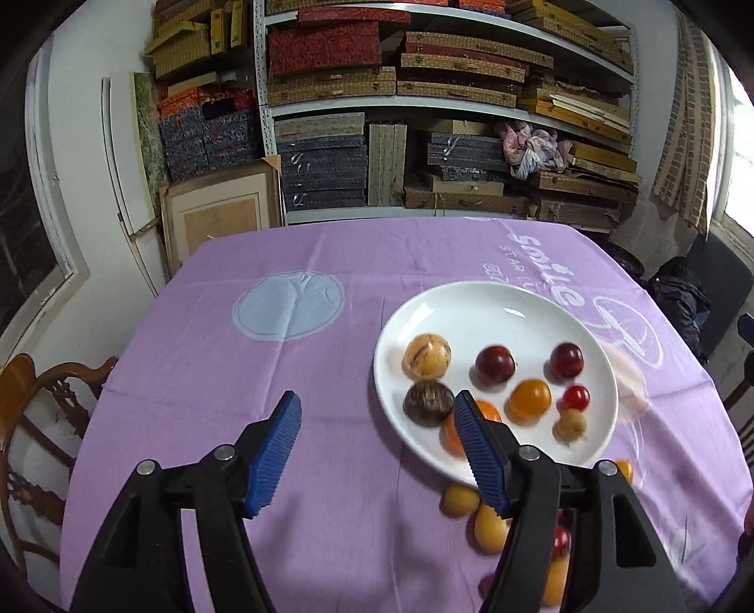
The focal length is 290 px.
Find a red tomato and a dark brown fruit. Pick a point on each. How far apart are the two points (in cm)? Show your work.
Red tomato: pixel (577, 399), depth ≈ 21.8 cm
Dark brown fruit: pixel (428, 403), depth ≈ 23.1 cm
Gap across the image ≈ 14.6 cm
Depth gap = 23.1 − 21.8 = 1.3 cm
Total distance = √(gap across the image² + depth gap²) = √(14.6² + 1.3²) = 14.7 cm
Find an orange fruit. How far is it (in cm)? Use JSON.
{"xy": [448, 437], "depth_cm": 21.2}
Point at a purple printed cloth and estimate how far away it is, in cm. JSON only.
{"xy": [354, 533], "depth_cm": 17.7}
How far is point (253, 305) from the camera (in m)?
0.389
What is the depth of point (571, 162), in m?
0.973
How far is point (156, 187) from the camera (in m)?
1.023
